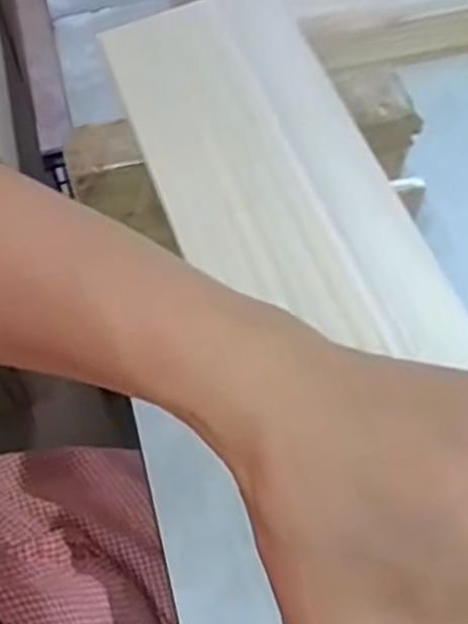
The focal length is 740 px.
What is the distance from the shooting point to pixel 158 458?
0.43m

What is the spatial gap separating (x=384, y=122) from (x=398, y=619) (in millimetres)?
324

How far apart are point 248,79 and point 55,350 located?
196 mm

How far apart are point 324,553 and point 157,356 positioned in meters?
0.07

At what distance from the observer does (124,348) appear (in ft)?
0.75

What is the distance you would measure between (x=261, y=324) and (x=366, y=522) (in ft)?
0.21

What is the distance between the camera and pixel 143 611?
1.488ft

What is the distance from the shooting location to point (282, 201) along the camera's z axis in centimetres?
40.9

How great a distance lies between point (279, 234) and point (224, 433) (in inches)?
8.79

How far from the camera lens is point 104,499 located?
1.701 ft

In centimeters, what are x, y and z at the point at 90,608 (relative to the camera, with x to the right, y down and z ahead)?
(-8.2, 16.9, 41.4)

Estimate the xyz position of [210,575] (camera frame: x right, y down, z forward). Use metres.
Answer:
(-0.013, 0.145, 0.404)

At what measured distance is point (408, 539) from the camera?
187 millimetres

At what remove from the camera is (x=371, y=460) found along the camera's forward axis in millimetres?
194

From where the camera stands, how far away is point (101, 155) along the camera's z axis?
43.1 cm

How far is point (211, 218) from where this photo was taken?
411 mm

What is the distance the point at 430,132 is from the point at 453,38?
0.313 ft

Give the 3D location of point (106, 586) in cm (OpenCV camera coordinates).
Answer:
(-7.7, 16.6, 44.1)
